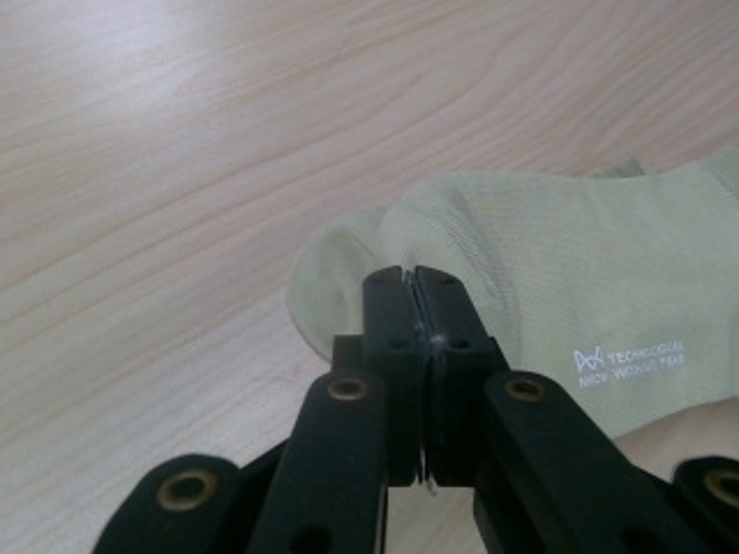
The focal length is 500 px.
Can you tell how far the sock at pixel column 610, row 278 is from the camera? 166 millimetres.
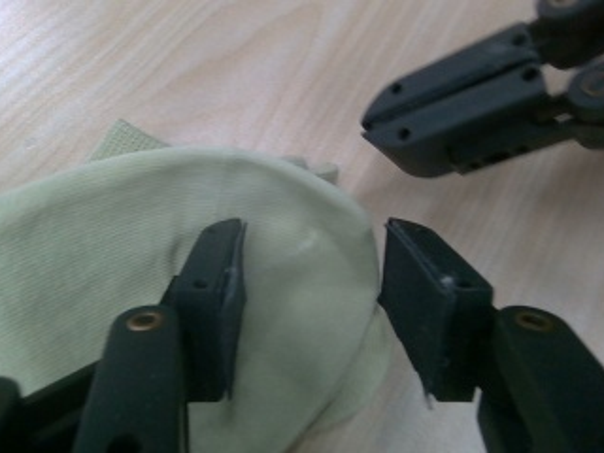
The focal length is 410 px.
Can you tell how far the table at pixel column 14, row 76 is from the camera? 129 millimetres.
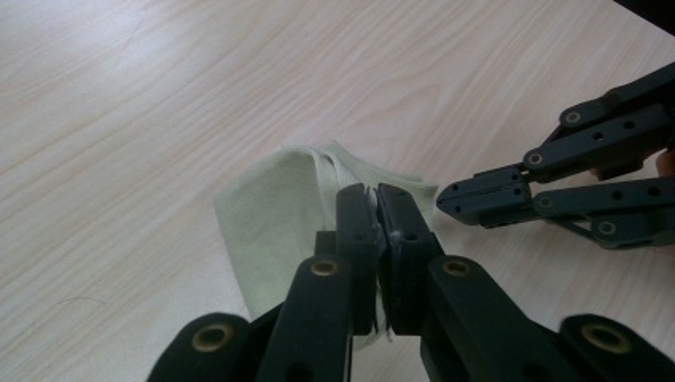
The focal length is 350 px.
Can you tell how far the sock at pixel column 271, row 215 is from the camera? 178 millimetres.
